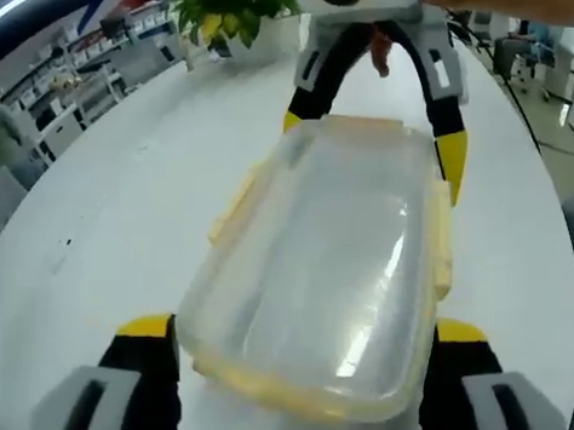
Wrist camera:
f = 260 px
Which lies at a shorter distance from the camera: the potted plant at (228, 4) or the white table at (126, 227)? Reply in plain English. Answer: Looking at the potted plant at (228, 4) and the white table at (126, 227), the camera sits closer to the white table.
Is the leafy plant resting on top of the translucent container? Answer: No, it is not.
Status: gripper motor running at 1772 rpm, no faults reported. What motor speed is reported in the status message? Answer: 1772 rpm
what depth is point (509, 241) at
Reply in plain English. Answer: As far as I can tell, point (509, 241) is 15.2 centimeters from the camera.
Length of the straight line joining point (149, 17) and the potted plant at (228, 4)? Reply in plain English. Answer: The real-world distance between point (149, 17) and the potted plant at (228, 4) is approximately 573.5 centimeters.
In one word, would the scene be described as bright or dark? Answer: Bright
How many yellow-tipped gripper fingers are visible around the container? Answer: Four fingers
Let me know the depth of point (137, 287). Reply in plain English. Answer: From where the picture was taken, point (137, 287) is about 20.6 centimeters away.
